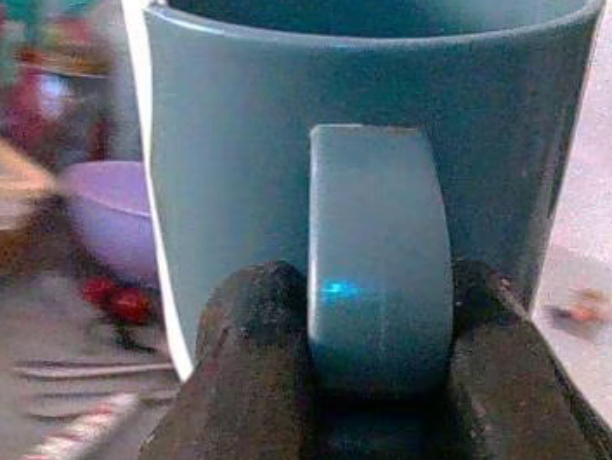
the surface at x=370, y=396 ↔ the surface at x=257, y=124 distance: 4.0 cm.
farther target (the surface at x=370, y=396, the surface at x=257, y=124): The surface at x=257, y=124.
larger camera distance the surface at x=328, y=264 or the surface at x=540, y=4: The surface at x=540, y=4.
